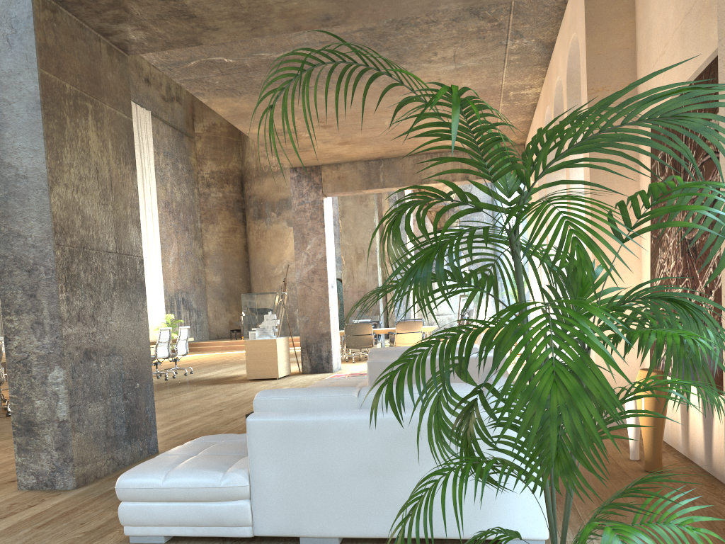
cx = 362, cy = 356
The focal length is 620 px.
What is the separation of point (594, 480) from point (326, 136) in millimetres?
7505

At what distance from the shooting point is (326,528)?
113 inches

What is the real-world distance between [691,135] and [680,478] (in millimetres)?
2677

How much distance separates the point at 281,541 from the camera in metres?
2.99

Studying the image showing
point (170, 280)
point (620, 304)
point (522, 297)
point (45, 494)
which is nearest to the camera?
point (620, 304)

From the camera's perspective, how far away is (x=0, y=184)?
411cm

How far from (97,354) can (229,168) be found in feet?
79.1

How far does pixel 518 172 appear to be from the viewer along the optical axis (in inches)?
71.9

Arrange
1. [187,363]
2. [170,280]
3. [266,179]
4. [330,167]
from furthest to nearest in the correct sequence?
1. [266,179]
2. [170,280]
3. [187,363]
4. [330,167]

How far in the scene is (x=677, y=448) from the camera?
170 inches

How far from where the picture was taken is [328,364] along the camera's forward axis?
38.5ft

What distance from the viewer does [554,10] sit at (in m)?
5.94

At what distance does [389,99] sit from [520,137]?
3145 mm

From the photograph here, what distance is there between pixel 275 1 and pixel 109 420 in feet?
10.5

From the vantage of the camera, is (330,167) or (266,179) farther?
(266,179)

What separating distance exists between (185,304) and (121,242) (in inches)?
803

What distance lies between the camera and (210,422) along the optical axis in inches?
263

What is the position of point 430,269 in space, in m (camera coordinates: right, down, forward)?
(0.19, -0.24, 1.74)

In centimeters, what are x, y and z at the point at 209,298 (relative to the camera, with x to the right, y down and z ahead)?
(-655, -246, 2658)

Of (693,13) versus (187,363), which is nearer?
(693,13)

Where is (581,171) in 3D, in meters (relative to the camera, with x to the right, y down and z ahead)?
(2.15, -1.81, 6.12)

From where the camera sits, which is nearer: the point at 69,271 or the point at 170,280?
the point at 69,271

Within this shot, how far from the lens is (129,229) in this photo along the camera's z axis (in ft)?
16.3
